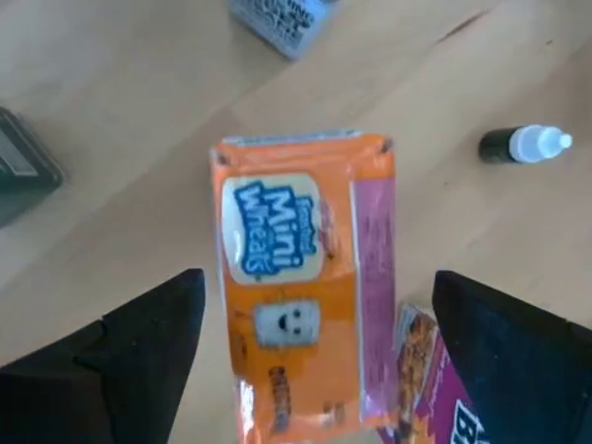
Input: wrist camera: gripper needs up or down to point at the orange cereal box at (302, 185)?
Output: Up.
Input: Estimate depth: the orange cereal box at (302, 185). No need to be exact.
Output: 0.08 m.
